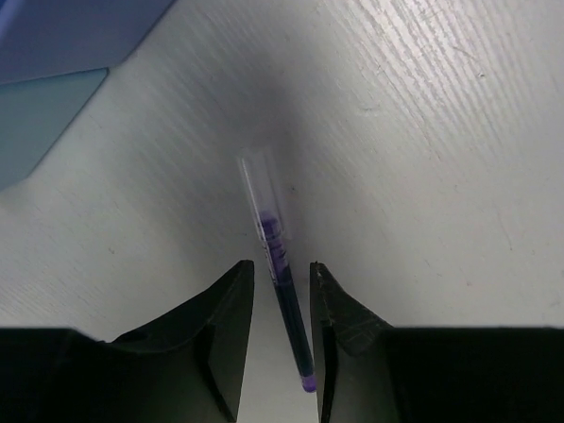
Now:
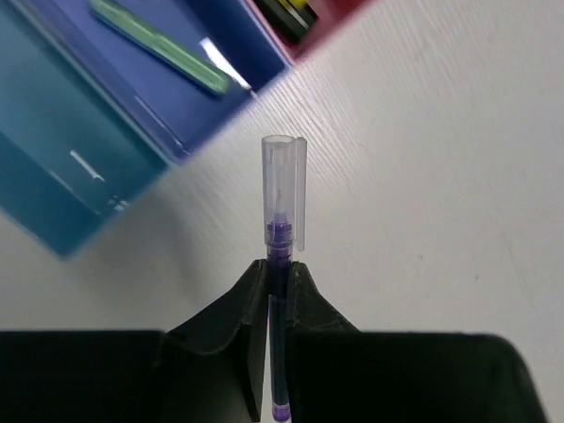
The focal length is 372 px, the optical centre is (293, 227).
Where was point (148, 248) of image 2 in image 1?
[100, 224]
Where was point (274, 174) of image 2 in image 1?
moved
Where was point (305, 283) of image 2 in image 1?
on the gripper
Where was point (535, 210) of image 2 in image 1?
out of view
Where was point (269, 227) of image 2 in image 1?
moved
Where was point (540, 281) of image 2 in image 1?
out of view
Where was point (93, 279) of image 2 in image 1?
[39, 258]
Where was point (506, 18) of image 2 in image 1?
out of view
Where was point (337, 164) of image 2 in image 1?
[403, 91]
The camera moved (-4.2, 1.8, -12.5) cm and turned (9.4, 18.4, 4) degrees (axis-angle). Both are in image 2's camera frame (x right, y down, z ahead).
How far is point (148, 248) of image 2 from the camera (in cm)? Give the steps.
Match in image 1: (100, 224)
Lens distortion: small
Corrected for the turn = (100, 224) rotated by (-9.4, -18.4, -4) degrees = (-93, 316)
Disparity in x = -93 - 148 = -241 px
Pixels from centre = -93 - 293 = -386 px
Depth = (focal length * move right - pixels from centre * move ahead) / disparity = (372 * (-4.2) - (-386) * (-12.5)) / (-241) = (-1562.4 - 4825) / (-241) = -6387.4 / (-241) = 26.5 cm
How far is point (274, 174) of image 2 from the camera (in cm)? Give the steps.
Match in image 1: it moved, so can't triangulate
Depth by eye: about 13.2 cm
